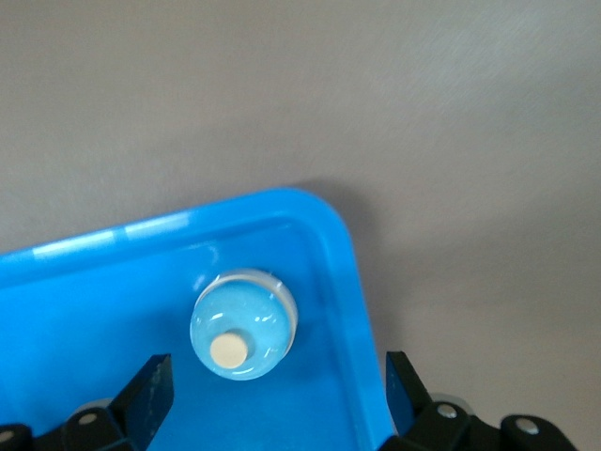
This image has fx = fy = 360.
Of the point at <93, 331> and the point at <308, 74>, which one is farther from the camera? Answer: the point at <93, 331>
From the camera's point of view, which is nearer: the point at <29, 176> or the bell located at <243, 324>? Answer: the bell located at <243, 324>
Please verify whether the lens is less than 260 mm from the point at <166, 16>. Answer: yep
Tell me the distance from the viewpoint to the point at <181, 283>. Answer: 231 mm
